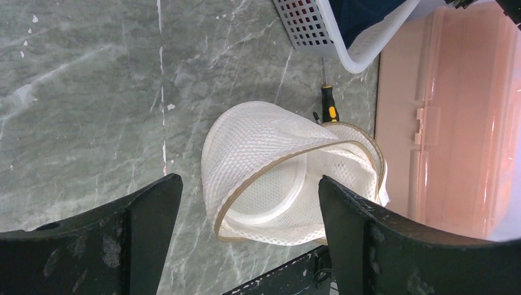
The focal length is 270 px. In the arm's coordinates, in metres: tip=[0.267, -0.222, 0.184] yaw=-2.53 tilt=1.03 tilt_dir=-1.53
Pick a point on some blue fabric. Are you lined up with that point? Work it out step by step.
Blue fabric: at (359, 13)
Going straight down, the gripper lands at: (144, 154)
Error right in the picture: about 0.257 m
Error up in the picture: about 0.190 m
Picture right, in the arm's axes = (cos(yaw), sin(yaw)) = (cos(-2.53), sin(-2.53)) = (-0.819, -0.574)
Picture up, in the arm's axes = (-sin(yaw), cos(yaw)) = (0.574, -0.819)
Move = error right * picture right + error up * picture up = 0.257 * (-0.819, -0.574) + 0.190 * (0.574, -0.819) = (-0.101, -0.303) m
Target = tip + move = (0.267, -0.222) + (-0.101, -0.303) = (0.166, -0.525) m
Distance to move = sqrt((-0.101)^2 + (-0.303)^2) = 0.319 m
Lined up (within 0.02 m)? 0.319 >= 0.02, so no
